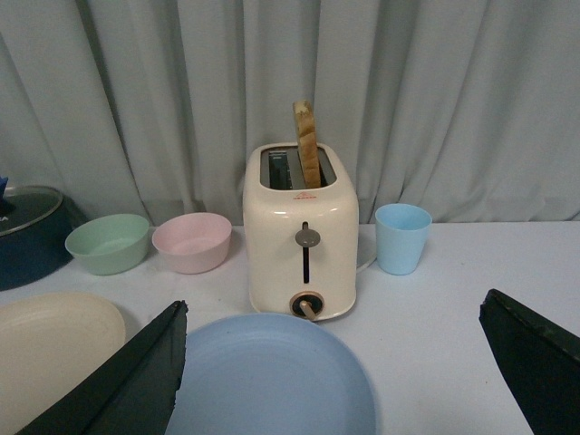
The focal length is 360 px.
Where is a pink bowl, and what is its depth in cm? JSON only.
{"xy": [192, 242], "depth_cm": 58.9}
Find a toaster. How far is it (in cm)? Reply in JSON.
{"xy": [301, 230], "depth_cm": 36.0}
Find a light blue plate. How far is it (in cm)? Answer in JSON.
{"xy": [265, 373], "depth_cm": 37.3}
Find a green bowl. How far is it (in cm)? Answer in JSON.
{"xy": [111, 235], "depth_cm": 58.7}
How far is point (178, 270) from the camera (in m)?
0.52
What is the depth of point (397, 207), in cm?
53.7
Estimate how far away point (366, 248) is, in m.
0.58
